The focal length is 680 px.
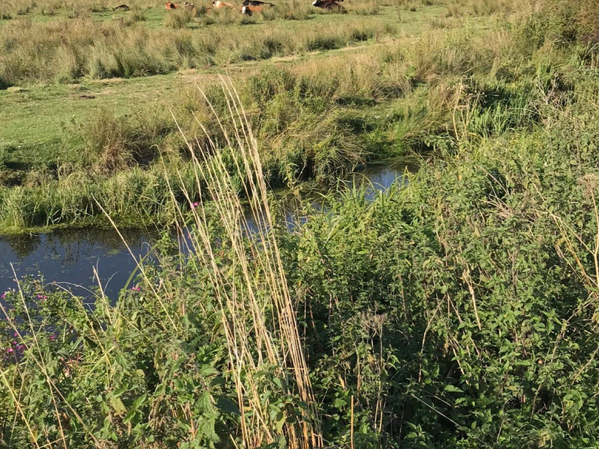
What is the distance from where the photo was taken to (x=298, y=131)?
8.76m

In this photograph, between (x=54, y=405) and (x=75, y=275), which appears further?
(x=75, y=275)

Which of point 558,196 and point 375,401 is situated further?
point 558,196

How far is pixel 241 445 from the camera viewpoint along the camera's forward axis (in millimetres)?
2037

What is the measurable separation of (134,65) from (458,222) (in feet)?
32.5

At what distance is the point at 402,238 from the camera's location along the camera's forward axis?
12.4ft

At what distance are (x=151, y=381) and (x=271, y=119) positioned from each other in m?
6.49

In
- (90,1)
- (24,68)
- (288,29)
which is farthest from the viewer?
(90,1)

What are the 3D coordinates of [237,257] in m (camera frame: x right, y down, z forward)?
(-0.23, 0.12, 2.50)

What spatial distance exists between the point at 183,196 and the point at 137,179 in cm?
56

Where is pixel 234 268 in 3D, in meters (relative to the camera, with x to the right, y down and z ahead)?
(-0.23, 0.16, 2.40)

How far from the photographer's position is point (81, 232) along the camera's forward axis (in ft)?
23.4

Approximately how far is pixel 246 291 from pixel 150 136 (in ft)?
20.7

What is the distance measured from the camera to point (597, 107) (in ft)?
19.7

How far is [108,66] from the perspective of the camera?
12.2 meters

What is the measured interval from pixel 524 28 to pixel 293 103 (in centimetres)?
552

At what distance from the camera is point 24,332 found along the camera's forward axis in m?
3.57

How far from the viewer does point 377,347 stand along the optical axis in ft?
10.1

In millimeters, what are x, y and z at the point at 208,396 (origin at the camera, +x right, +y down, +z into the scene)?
(-237, 447, 1754)

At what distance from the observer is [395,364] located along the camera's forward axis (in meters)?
2.85

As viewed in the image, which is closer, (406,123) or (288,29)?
(406,123)

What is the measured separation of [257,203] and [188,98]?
7244mm

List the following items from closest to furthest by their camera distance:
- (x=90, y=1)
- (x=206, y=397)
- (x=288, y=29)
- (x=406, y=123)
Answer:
(x=206, y=397), (x=406, y=123), (x=288, y=29), (x=90, y=1)
